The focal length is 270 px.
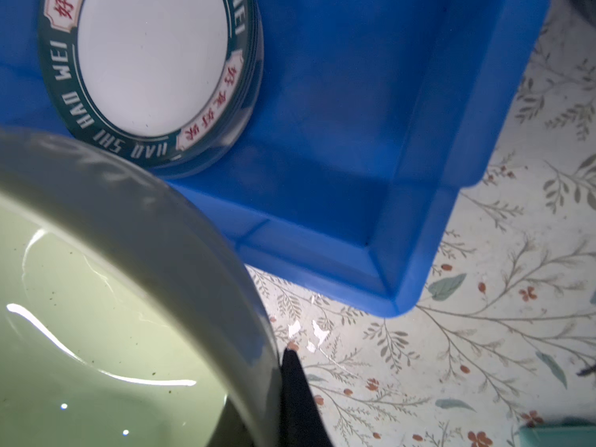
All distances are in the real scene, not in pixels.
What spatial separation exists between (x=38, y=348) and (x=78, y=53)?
240 mm

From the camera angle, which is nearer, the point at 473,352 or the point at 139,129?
the point at 139,129

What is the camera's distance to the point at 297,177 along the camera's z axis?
24.5 centimetres

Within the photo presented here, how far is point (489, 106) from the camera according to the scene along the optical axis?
13.9 centimetres

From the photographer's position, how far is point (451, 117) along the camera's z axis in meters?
0.154

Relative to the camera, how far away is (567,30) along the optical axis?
8.34 inches

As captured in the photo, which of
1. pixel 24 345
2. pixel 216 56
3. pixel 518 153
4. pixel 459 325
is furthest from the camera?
pixel 459 325

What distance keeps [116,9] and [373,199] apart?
27.3cm

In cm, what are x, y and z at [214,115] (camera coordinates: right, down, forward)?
(-6.7, -8.0, 20.4)

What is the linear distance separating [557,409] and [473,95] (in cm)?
26.5

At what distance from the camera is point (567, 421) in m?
0.252

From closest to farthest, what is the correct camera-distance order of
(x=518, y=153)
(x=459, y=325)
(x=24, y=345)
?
(x=24, y=345)
(x=518, y=153)
(x=459, y=325)

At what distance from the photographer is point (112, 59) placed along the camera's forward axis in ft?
0.717

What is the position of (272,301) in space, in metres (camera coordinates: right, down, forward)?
(-0.028, 0.074, 0.274)

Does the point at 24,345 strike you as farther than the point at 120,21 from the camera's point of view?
No

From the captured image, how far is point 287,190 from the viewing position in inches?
9.80

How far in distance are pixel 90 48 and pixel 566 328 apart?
46.2cm

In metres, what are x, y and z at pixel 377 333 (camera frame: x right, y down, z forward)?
(0.073, 0.097, 0.264)

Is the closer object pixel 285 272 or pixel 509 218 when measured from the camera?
pixel 285 272

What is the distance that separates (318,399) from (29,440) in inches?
9.19

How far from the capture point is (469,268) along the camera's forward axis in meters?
0.245

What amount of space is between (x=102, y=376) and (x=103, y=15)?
270 mm

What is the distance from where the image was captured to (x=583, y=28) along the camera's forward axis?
21.1 cm
